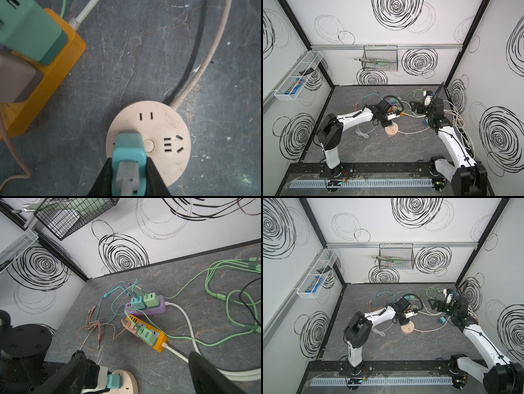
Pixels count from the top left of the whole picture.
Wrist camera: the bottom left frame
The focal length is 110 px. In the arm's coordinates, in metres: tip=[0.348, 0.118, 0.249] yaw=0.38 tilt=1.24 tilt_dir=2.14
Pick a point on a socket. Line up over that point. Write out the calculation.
Socket: at (128, 379)
Where the gripper would land: (186, 382)
Gap right in the picture ≈ -0.142 m
Gap up in the picture ≈ 0.011 m
Picture right, in the arm's axes = (cos(yaw), sin(yaw)) = (cos(0.38), sin(0.38)) = (0.929, 0.371)
Picture up, in the arm's axes = (-sin(yaw), cos(yaw)) = (-0.371, 0.929)
Move = gap right * picture right + gap up * picture up = -0.142 * (0.929, 0.371) + 0.011 * (-0.371, 0.929) = (-0.136, -0.042) m
Target = tip + move = (0.348, 0.118) + (-0.136, -0.042) = (0.212, 0.076) m
Length of the move = sqrt((-0.136)^2 + (-0.042)^2) = 0.142 m
Lined up before moving (within 0.02 m)? 0.142 >= 0.02, so no
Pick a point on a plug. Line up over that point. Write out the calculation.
Plug: at (113, 382)
Where the gripper would land: (186, 382)
Gap right in the picture ≈ -0.157 m
Gap up in the picture ≈ 0.003 m
Picture right, in the arm's axes = (cos(yaw), sin(yaw)) = (cos(0.38), sin(0.38)) = (0.929, 0.371)
Picture up, in the arm's axes = (-sin(yaw), cos(yaw)) = (-0.371, 0.929)
Move = gap right * picture right + gap up * picture up = -0.157 * (0.929, 0.371) + 0.003 * (-0.371, 0.929) = (-0.147, -0.055) m
Target = tip + move = (0.348, 0.118) + (-0.147, -0.055) = (0.201, 0.063) m
Length of the move = sqrt((-0.147)^2 + (-0.055)^2) = 0.157 m
Lined up before moving (within 0.02 m)? 0.157 >= 0.02, so no
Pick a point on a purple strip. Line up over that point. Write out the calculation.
Purple strip: at (148, 310)
Where the gripper would land: (186, 382)
Gap right in the picture ≈ -0.067 m
Gap up in the picture ≈ 0.188 m
Picture right, in the arm's axes = (cos(yaw), sin(yaw)) = (cos(0.38), sin(0.38)) = (0.929, 0.371)
Picture up, in the arm's axes = (-sin(yaw), cos(yaw)) = (-0.371, 0.929)
Move = gap right * picture right + gap up * picture up = -0.067 * (0.929, 0.371) + 0.188 * (-0.371, 0.929) = (-0.132, 0.150) m
Target = tip + move = (0.348, 0.118) + (-0.132, 0.150) = (0.216, 0.268) m
Length of the move = sqrt((-0.132)^2 + 0.150^2) = 0.200 m
Lined up before moving (within 0.02 m)? 0.200 >= 0.02, so no
